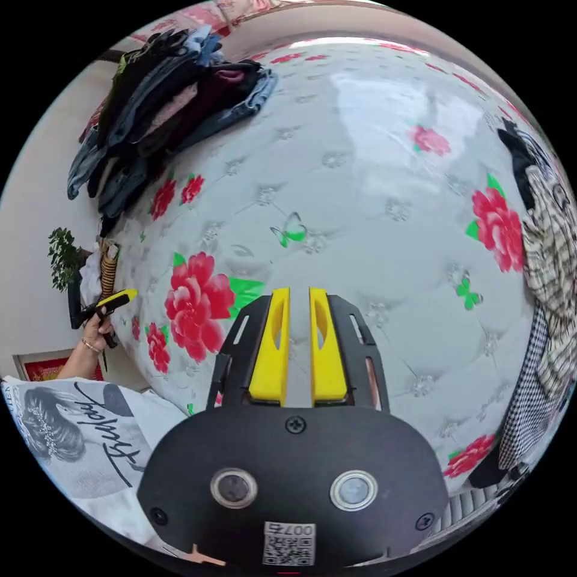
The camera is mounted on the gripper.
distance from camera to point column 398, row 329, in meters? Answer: 0.136m from the camera.
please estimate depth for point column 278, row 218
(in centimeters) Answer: It's about 18.5cm away.
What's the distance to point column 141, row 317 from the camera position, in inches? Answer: Maybe 12.4in.
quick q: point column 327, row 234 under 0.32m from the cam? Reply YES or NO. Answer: YES
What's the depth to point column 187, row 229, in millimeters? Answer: Somewhere near 249mm.
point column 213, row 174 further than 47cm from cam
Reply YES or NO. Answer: NO
